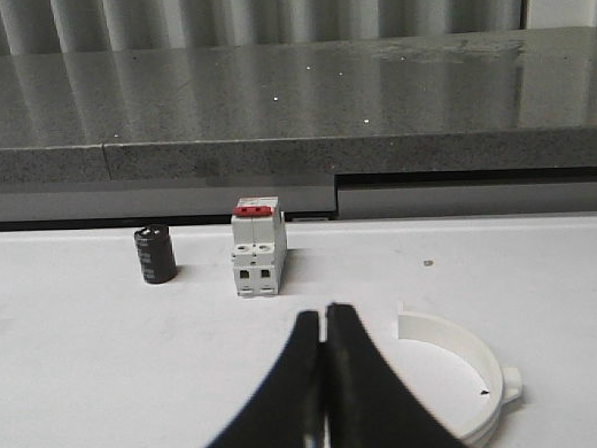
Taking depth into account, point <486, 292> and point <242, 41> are 803 millimetres apart.
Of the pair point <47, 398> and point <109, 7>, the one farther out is point <109, 7>.
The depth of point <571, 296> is 448 millimetres.
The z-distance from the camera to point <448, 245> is 535 millimetres.
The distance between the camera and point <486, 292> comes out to 463 millimetres.
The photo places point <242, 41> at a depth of 1099 millimetres.
